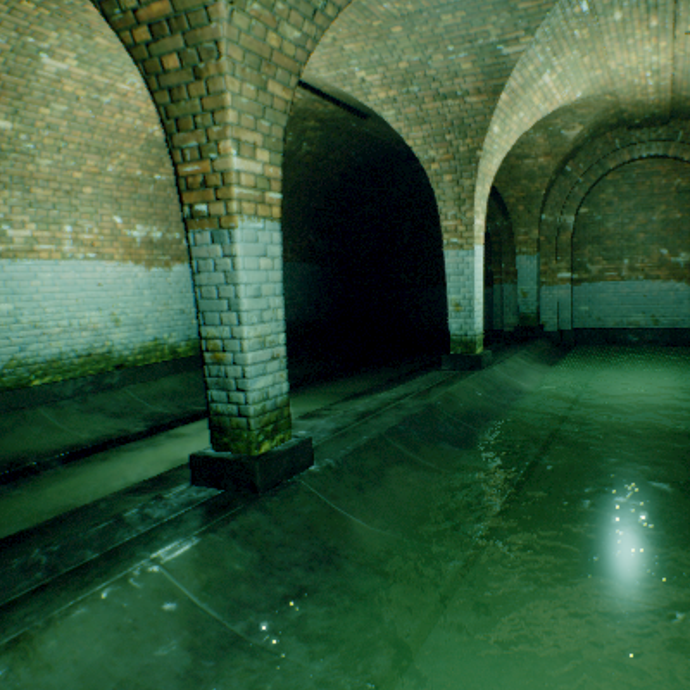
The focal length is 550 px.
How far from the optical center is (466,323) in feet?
27.0

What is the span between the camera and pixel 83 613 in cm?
268

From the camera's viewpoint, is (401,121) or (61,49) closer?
(61,49)

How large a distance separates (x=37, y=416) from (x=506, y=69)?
7309mm

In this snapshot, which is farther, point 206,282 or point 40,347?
point 40,347

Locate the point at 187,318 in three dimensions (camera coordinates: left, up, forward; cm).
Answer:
(267, 47, 1013)

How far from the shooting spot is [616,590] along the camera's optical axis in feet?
10.1

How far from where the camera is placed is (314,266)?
13340 millimetres

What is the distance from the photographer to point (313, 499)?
3958 mm

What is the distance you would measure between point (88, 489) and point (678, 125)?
38.3 ft

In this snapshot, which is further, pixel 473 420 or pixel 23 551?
pixel 473 420

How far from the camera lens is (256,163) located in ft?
12.8

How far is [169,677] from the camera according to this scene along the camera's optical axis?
2514 mm

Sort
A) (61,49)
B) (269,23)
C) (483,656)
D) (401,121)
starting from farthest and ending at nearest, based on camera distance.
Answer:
(401,121), (61,49), (269,23), (483,656)

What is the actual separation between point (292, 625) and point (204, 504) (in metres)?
1.21

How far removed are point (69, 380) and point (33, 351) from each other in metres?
0.59

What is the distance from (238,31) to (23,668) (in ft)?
11.4

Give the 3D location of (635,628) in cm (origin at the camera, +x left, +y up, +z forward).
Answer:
(-155, -151, 274)

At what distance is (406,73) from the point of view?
7.11 metres

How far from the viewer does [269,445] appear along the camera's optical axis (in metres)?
4.12

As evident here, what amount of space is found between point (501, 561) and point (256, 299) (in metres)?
2.44

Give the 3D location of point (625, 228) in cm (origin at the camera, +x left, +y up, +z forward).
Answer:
(-617, 256, 1136)

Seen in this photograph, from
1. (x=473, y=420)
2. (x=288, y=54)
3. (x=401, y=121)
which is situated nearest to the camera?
(x=288, y=54)
